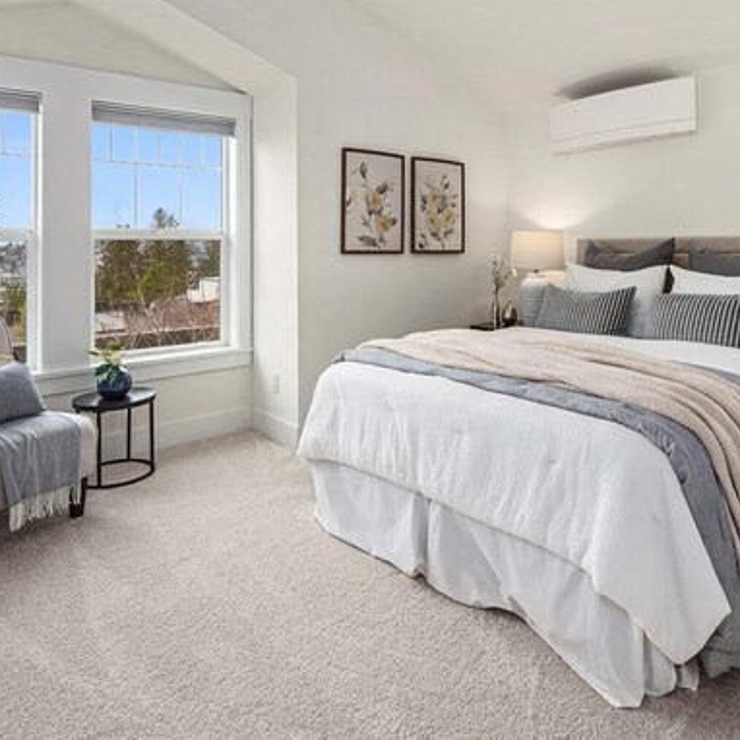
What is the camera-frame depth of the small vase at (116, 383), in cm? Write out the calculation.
Opposite edges: (95, 383), (132, 383)
True size across the view: about 18.8 cm
Apparent size = 132 - 95 = 37 px
Focal length: about 660 px
Depth = focal length * true size / apparent size = 660 * 18.8 / 37 = 335.4 cm
